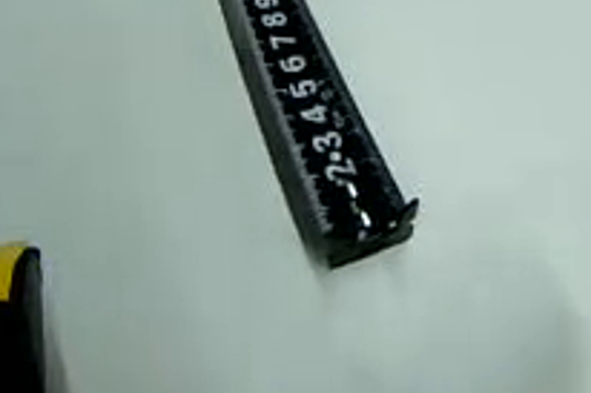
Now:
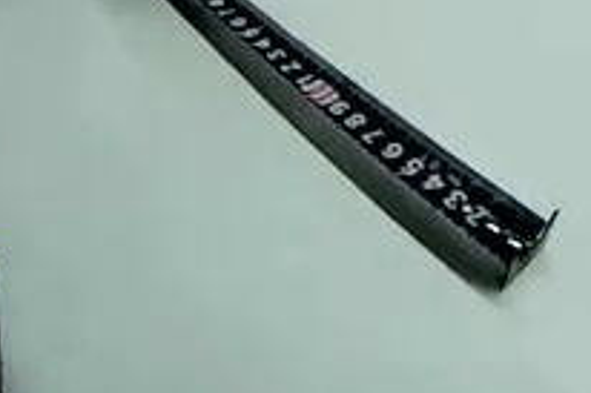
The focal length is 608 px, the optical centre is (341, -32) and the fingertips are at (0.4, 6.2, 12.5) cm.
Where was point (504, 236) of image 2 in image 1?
[357, 205]
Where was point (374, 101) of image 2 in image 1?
[303, 5]
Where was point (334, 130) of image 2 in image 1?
[245, 23]
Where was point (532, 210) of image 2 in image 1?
[397, 187]
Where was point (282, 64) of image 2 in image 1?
out of view
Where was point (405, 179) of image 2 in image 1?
[286, 100]
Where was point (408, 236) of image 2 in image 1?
[272, 170]
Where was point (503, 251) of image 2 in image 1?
[345, 222]
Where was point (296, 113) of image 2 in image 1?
out of view
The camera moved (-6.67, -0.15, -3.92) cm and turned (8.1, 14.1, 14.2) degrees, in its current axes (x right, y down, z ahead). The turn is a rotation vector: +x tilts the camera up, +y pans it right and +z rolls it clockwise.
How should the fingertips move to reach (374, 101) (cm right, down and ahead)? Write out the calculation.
Same point in image 1: (303, 5)
Lens distortion: small
With the camera's turn undone = (303, 5) rotated by (-8.1, -14.1, -14.2) degrees = (169, 124)
Disparity in x = 169 - 374 = -205 px
Pixels from centre = 169 - 341 = -172 px
Depth = (focal length × move right - pixels from centre × move ahead) / disparity = (608 × (-6.67) - (-172) × (-3.92)) / (-205) = (-4055.36 - 674.24) / (-205) = -4729.6 / (-205) = 23.1 cm
Right of the camera ≈ 1.3 cm
Down from the camera ≈ 5.2 cm
From the fingertips = (right, down, depth) - fingertips = (1.3, 5.2, 23.1) - (0.4, 6.2, 12.5) = (0.9, -1.0, 10.6) cm
Between the fingers? no
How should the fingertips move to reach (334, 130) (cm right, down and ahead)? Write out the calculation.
Same point in image 1: (245, 23)
Lens distortion: small
With the camera's turn undone = (245, 23) rotated by (-8.1, -14.1, -14.2) degrees = (108, 162)
Disparity in x = 108 - 334 = -226 px
Pixels from centre = 108 - 341 = -233 px
Depth = (focal length × move right - pixels from centre × move ahead) / disparity = (608 × (-6.67) - (-233) × (-3.92)) / (-226) = (-4055.36 - 913.36) / (-226) = -4968.72 / (-226) = 22.0 cm
Right of the camera = (x - centre x) × depth / focal length = (334 - 341) × 22.0 / 608 = -0.3 cm
Down from the camera = (y - centre y) × depth / focal length = (130 - (-32)) × 22.0 / 608 = 5.9 cm
From the fingertips = (right, down, depth) - fingertips = (-0.3, 5.9, 22.0) - (0.4, 6.2, 12.5) = (-0.7, -0.3, 9.5) cm
Between the fingers? no
